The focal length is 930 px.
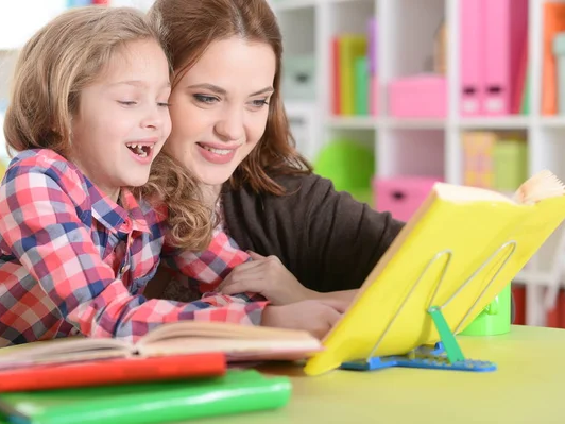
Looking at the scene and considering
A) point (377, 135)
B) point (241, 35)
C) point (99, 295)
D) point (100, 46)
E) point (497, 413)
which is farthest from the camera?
point (377, 135)

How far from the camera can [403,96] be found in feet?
11.1

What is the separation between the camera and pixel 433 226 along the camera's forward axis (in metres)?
0.82

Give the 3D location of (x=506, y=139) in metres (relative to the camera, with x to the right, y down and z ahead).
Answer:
(0.77, -0.25, 3.20)

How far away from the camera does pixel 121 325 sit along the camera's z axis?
3.24 feet

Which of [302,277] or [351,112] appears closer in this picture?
[302,277]

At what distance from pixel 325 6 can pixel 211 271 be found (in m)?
2.56

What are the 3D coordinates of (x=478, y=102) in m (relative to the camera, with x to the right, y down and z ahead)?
(0.66, -0.37, 3.13)

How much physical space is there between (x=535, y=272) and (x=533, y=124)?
18.5 inches

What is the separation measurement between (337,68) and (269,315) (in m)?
2.78

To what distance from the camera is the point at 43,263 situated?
3.37 ft

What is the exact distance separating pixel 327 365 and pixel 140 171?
17.3 inches

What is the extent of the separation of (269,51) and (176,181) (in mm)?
256

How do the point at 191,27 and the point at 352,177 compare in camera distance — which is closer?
the point at 191,27

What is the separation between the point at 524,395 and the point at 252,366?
0.28m

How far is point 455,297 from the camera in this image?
0.99m

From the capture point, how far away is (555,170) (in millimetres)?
3066

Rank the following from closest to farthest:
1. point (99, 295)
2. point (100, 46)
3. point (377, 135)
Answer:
point (99, 295)
point (100, 46)
point (377, 135)

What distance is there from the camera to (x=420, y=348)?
3.48 feet

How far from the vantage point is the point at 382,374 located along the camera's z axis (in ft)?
3.10

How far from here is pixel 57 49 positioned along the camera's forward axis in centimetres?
122

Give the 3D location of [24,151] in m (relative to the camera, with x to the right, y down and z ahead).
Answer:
(-0.32, -0.08, 1.16)

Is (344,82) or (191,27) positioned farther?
(344,82)
